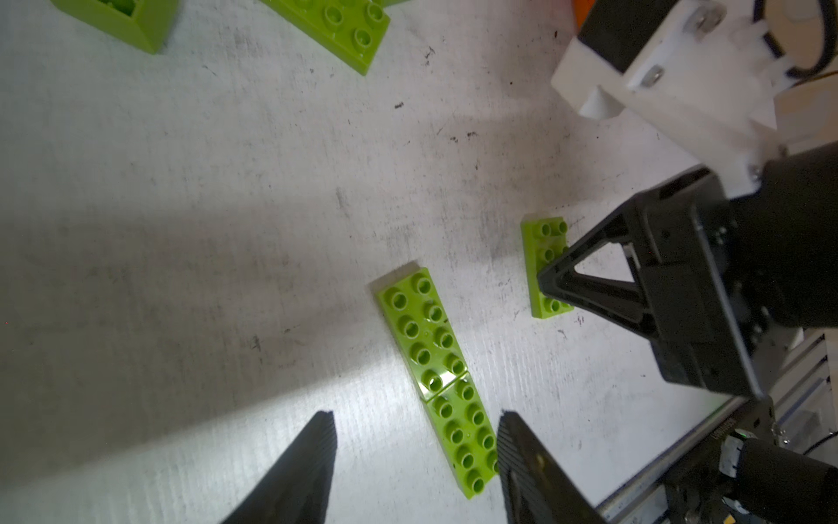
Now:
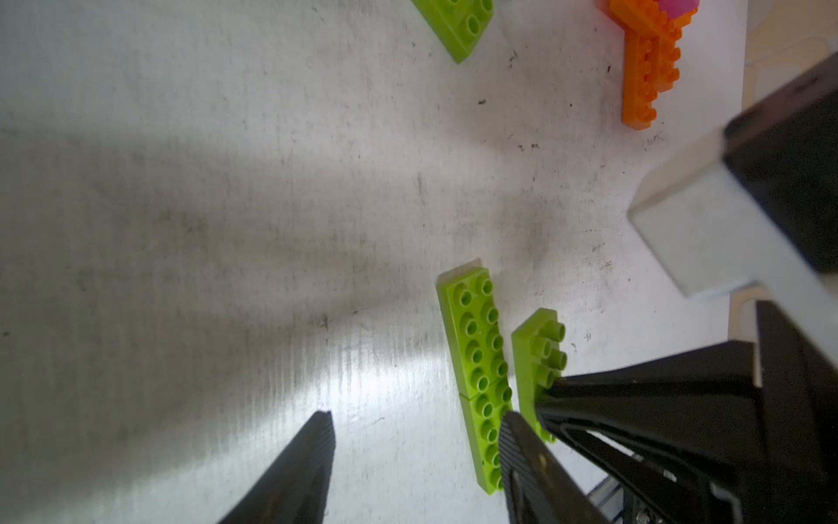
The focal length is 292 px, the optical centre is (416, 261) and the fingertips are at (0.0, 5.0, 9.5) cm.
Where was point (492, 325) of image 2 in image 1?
[439, 324]
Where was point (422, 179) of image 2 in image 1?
[341, 193]
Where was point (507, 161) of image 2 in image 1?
[439, 156]
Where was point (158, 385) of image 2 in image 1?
[105, 416]
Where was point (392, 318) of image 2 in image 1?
[328, 330]
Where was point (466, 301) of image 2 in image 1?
[400, 305]
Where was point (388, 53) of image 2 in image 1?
[285, 86]
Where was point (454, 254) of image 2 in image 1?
[391, 258]
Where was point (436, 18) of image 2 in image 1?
[328, 41]
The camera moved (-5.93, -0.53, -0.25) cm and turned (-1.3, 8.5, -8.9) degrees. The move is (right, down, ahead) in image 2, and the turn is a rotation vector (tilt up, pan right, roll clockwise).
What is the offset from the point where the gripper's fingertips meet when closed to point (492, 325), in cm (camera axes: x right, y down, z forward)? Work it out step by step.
Match in image 1: (439, 324)
Lens distortion: small
With the camera's turn undone = (439, 324) rotated by (1.3, -8.5, 8.9) degrees = (386, 317)
Parallax in x = 386 - 492 = -106 px
Pixels from centre = 386 - 416 = -30 px
Depth = (focal length * move right - pixels from centre * move ahead) / parallax = (292 * (-5.93) - (-30) * (-0.25)) / (-106) = (-1731.56 - 7.5) / (-106) = -1739.06 / (-106) = 16.4 cm
Right of the camera ≈ 4.3 cm
Down from the camera ≈ 3.4 cm
Offset = (right, down, depth) - fingertips = (4.3, 3.4, 16.4) - (0.0, 5.0, 9.5) = (4.3, -1.6, 6.9) cm
Between the fingers? no
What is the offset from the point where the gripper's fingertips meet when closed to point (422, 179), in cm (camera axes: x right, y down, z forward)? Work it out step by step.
Match in image 1: (341, 193)
Lens distortion: small
With the camera's turn undone = (341, 193) rotated by (1.3, -8.5, 8.9) degrees = (305, 168)
Parallax in x = 305 - 422 = -117 px
Pixels from centre = 305 - 416 = -111 px
Depth = (focal length * move right - pixels from centre * move ahead) / parallax = (292 * (-5.93) - (-111) * (-0.25)) / (-117) = (-1731.56 - 27.75) / (-117) = -1759.31 / (-117) = 15.0 cm
Right of the camera ≈ 0.3 cm
Down from the camera ≈ -3.9 cm
Offset = (right, down, depth) - fingertips = (0.3, -3.9, 15.0) - (0.0, 5.0, 9.5) = (0.3, -8.9, 5.5) cm
Between the fingers? no
